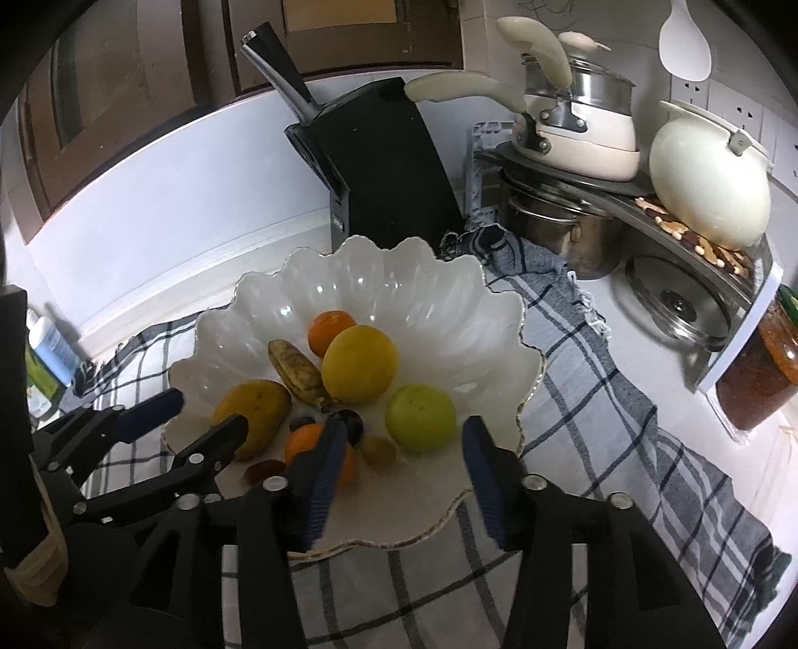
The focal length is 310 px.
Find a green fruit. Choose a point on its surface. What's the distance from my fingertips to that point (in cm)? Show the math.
Where the fingertips would meet: at (406, 428), depth ≈ 12.9 cm
Green fruit: at (419, 413), depth ≈ 19.0 cm
Ahead = object depth - fingertip depth = 19.0 - 12.9 = 6.1 cm
Right of the fingertips ≈ 0.9 cm
Down from the fingertips ≈ 0.8 cm
Total distance = √(ahead² + right² + down²) = √(6.1² + 0.9² + 0.8²) = 6.2 cm
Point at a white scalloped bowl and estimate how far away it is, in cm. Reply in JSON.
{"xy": [455, 332], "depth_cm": 26.8}
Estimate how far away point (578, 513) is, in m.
0.064
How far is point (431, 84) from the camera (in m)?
0.193
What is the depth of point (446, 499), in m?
0.146
